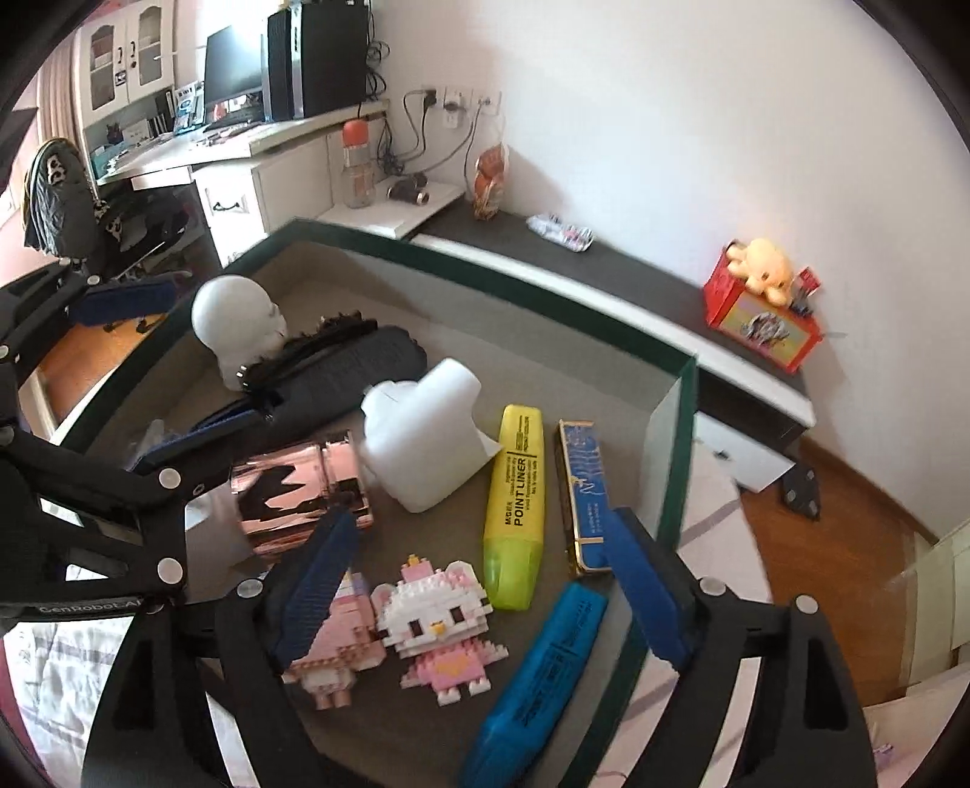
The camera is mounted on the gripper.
I need the width of the yellow highlighter. No need to be exact.
Roughly 1 inch.
What's the camera depth reading for the yellow highlighter? No need to be exact.
That's 6 inches.
